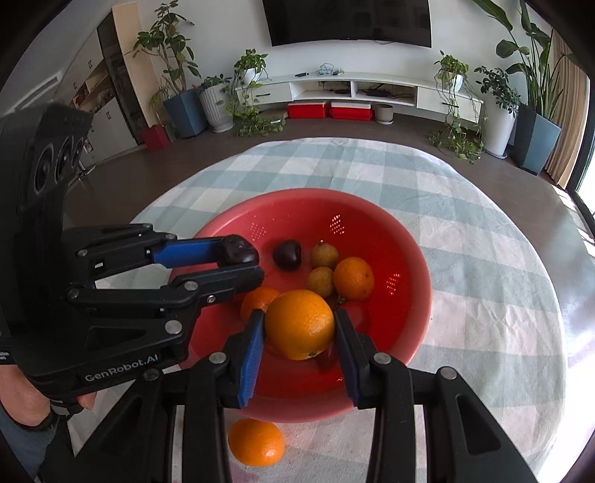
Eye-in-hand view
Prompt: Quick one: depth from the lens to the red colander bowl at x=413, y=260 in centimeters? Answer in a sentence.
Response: The camera sees the red colander bowl at x=413, y=260 at a depth of 14.7 cm.

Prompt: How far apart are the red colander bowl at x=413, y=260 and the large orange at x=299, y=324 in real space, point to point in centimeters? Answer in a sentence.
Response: The Euclidean distance from the red colander bowl at x=413, y=260 to the large orange at x=299, y=324 measures 9.6 cm.

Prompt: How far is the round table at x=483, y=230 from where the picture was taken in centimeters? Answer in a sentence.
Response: From where the picture was taken, the round table at x=483, y=230 is about 21.9 cm away.

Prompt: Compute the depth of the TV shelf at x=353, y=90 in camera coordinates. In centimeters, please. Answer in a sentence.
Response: Along the camera's viewing axis, the TV shelf at x=353, y=90 is 135.6 cm out.

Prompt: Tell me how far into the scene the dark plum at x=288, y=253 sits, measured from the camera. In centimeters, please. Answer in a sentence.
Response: The distance from the camera to the dark plum at x=288, y=253 is 21.3 cm.

